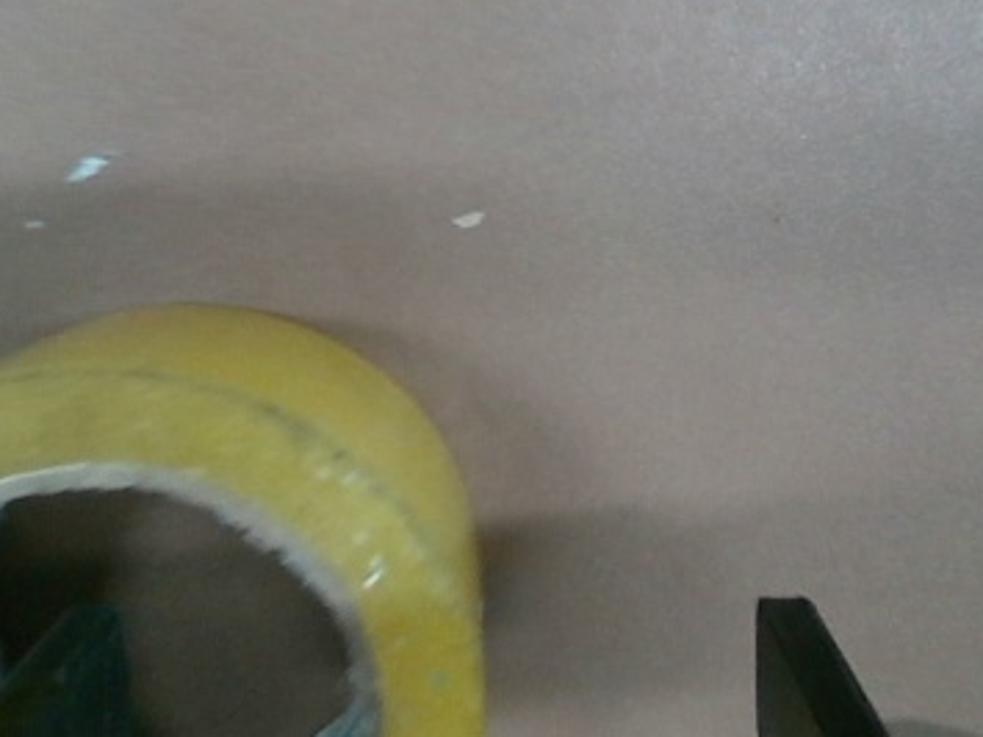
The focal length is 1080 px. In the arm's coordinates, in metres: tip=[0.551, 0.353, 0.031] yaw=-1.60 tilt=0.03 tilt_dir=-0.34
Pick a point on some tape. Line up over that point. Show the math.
Tape: pixel (372, 477)
Going straight down, the gripper lands at: (443, 621)
Offset right in the image ≈ -0.008 m
Offset up in the image ≈ 0.028 m
Image right, in the arm's axes = (cos(yaw), sin(yaw)) = (cos(-1.60), sin(-1.60)) = (-0.029, -1.000)
Image up, in the arm's axes = (-sin(yaw), cos(yaw)) = (1.000, -0.029)
Move = offset right * image right + offset up * image up = -0.008 * (-0.029, -1.000) + 0.028 * (1.000, -0.029) = (0.028, 0.007) m
New position = tip + move = (0.551, 0.353) + (0.028, 0.007) = (0.579, 0.360) m
Length of the move = sqrt(0.028^2 + 0.007^2) = 0.029 m
Lined up before the move (within 0.02 m)? 0.029 >= 0.02, so no
